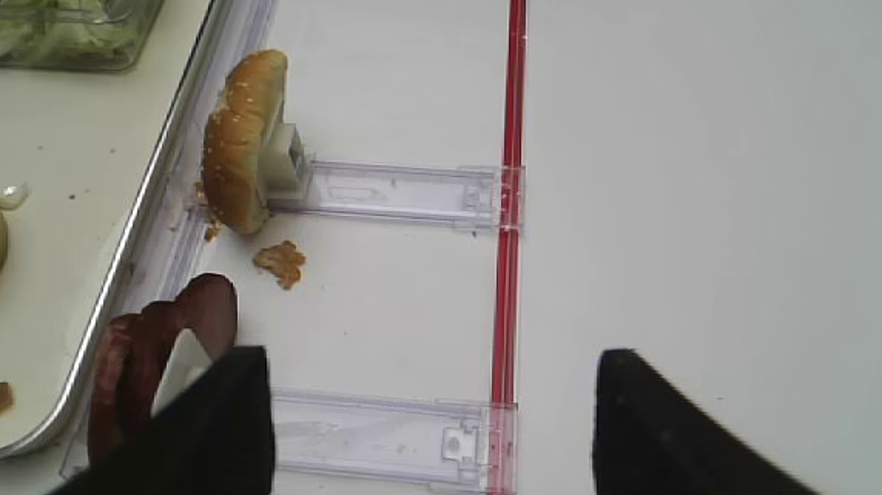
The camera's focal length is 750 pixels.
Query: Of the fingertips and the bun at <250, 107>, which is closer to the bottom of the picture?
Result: the fingertips
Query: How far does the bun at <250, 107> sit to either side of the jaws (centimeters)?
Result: left: 8.0 cm
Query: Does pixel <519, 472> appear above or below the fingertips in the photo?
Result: below
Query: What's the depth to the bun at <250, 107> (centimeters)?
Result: 33.6 cm
